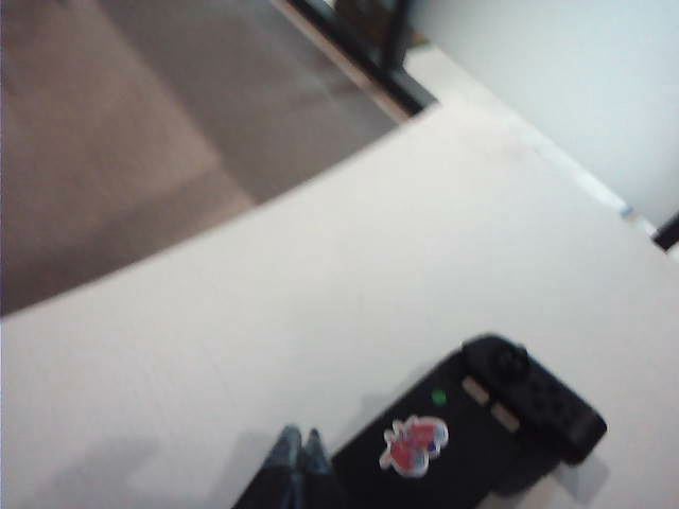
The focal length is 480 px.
The remote control at x=467, y=446 is how far from the camera in centimetres?
Answer:
32.1 cm
Which is nearer to the camera, would you say: the surface at x=431, y=434 or the surface at x=351, y=165?
Answer:
the surface at x=431, y=434
Now find how far the remote control at x=467, y=446 is from the surface at x=214, y=248. In centimetres, please.
Answer:
24.7 cm
In this photo, does the surface at x=214, y=248 lie less than 70 cm from the point the shot was taken from? Reply YES or NO.
Answer:
YES
Estimate how far from the lens the surface at x=167, y=106 is. In centimetres, please.
Answer:
145.5 cm
is the surface at x=404, y=308 further away than 30 cm from cam
Reply YES or NO.
Answer:
YES
Depth reading at the surface at x=390, y=399 in centimetres?
Answer:
36.1 cm
